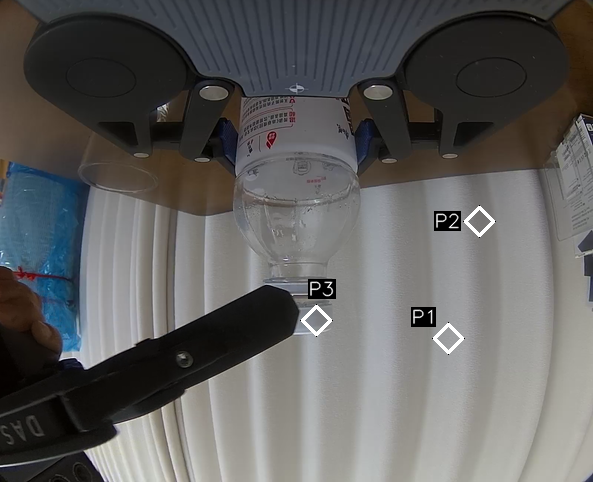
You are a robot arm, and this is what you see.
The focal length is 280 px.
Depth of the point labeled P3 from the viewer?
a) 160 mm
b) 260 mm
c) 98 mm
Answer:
c)
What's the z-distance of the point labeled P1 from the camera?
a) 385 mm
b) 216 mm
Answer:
a)
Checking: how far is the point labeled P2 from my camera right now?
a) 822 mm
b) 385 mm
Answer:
b)
